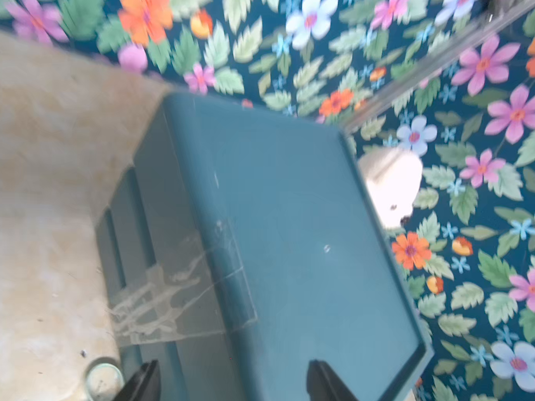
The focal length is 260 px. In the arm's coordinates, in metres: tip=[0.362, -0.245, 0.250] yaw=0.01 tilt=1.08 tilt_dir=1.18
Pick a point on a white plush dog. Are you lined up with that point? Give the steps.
White plush dog: pixel (389, 166)
Going straight down, the gripper lands at: (104, 374)
Offset right in the picture: about 0.321 m
Offset up in the picture: about 0.271 m
Picture right, in the arm's axes = (cos(yaw), sin(yaw)) = (cos(0.01), sin(0.01)) = (1.000, 0.010)
Picture up, in the arm's axes = (-sin(yaw), cos(yaw)) = (-0.010, 1.000)
Move = offset right * picture right + offset up * picture up = 0.321 * (1.000, 0.010) + 0.271 * (-0.010, 1.000) = (0.318, 0.274) m
Target = tip + move = (0.362, -0.245) + (0.318, 0.274) = (0.680, 0.029) m
Length of the move = sqrt(0.318^2 + 0.274^2) = 0.420 m
Lined up (within 0.02 m)? 0.420 >= 0.02, so no
